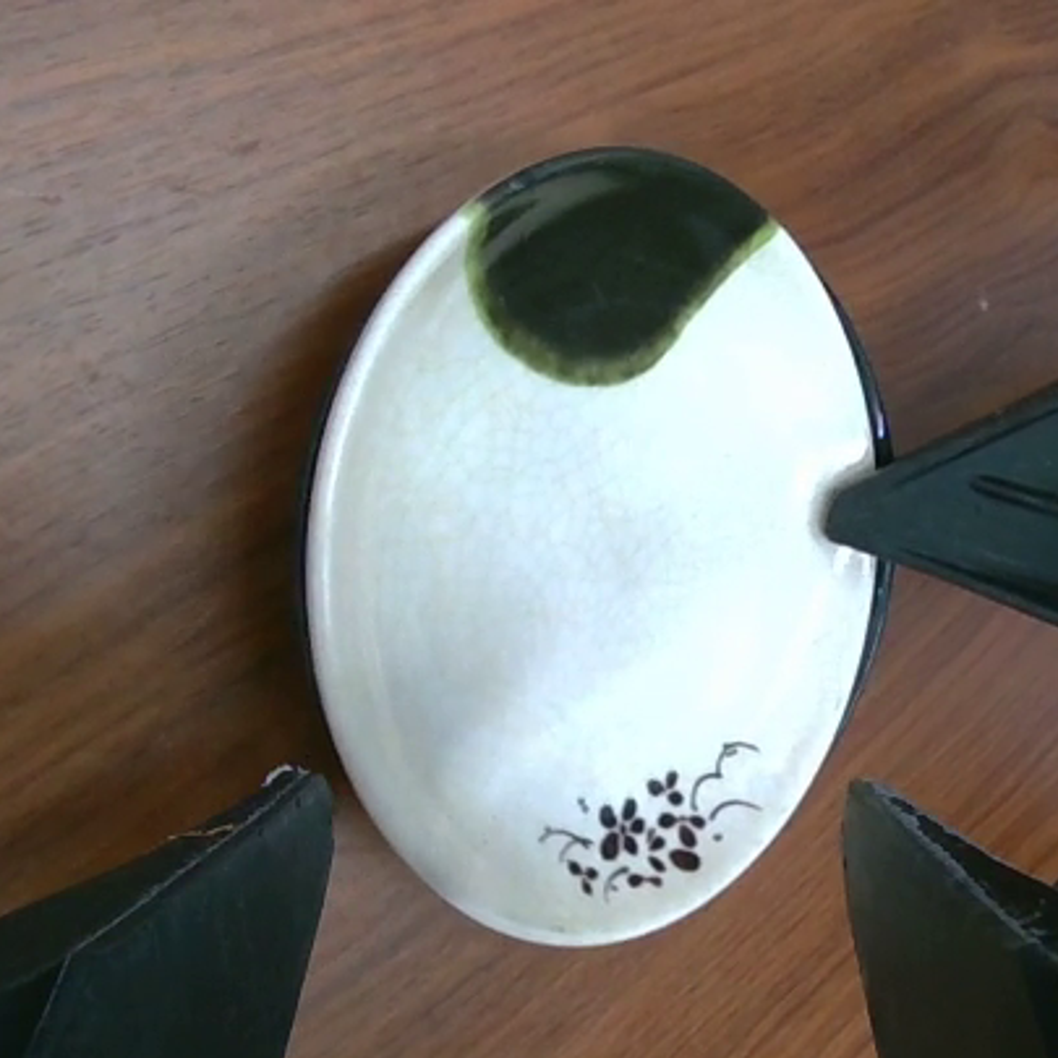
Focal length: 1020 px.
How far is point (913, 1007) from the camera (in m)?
0.112
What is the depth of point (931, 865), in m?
0.107
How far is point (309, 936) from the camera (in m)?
0.137
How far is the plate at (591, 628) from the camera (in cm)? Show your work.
Real size ≈ 15.5 cm
Opposite edges: (595, 152), (595, 944)
Size in the image = 944 − 152 = 792 px
Distance = focal length × real size ÷ size in the image = 1020 × 15.5 ÷ 792 = 20.0 cm
